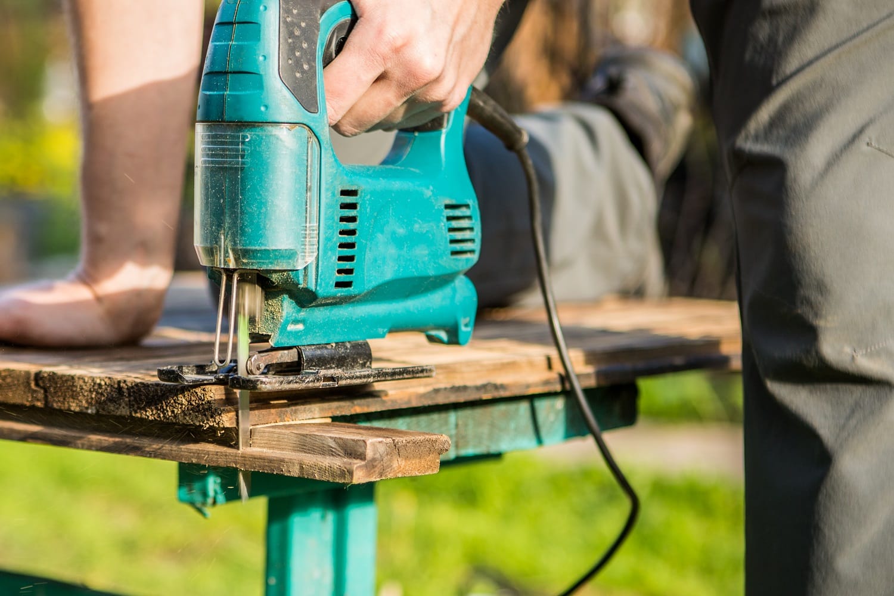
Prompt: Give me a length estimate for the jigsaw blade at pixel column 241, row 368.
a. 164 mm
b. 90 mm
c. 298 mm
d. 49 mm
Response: b

